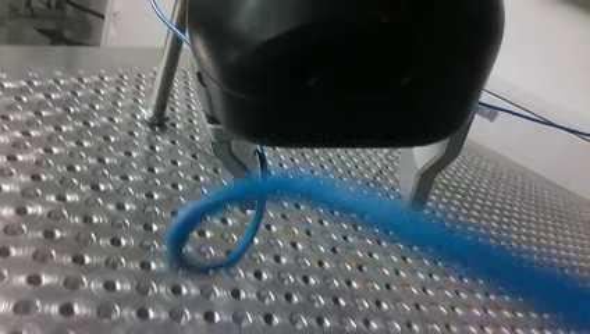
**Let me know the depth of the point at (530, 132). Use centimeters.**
102 centimeters

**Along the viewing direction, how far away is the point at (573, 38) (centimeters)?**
114 centimeters

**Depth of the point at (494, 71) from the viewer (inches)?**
50 inches

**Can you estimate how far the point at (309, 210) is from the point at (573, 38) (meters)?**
1.19 meters

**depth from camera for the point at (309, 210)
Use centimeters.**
30 centimeters

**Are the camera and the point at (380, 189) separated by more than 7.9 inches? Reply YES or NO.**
YES

